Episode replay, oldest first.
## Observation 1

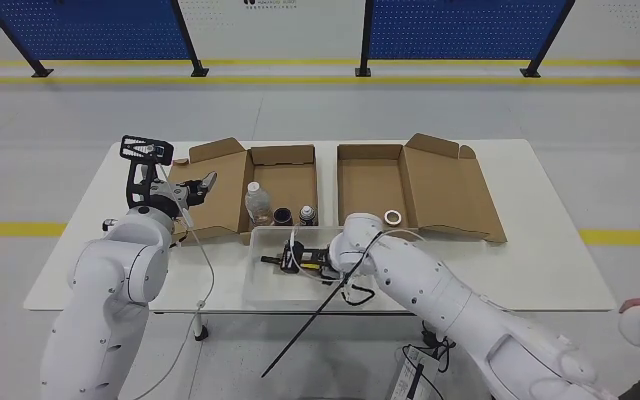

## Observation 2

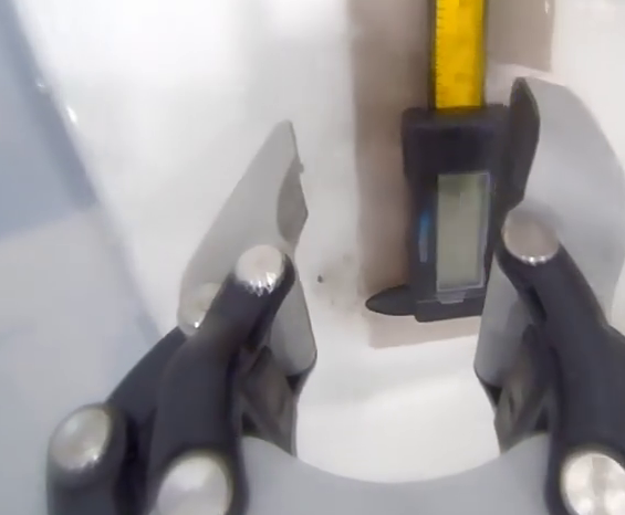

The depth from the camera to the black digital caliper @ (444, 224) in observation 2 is 157 mm.
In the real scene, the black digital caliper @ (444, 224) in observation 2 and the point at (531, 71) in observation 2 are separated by 52 mm, point to point.
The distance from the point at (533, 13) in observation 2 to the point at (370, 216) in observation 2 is 79 mm.
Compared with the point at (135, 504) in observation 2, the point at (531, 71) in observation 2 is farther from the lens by 64 mm.
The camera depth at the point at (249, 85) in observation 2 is 148 mm.
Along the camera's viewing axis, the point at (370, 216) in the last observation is 171 mm out.
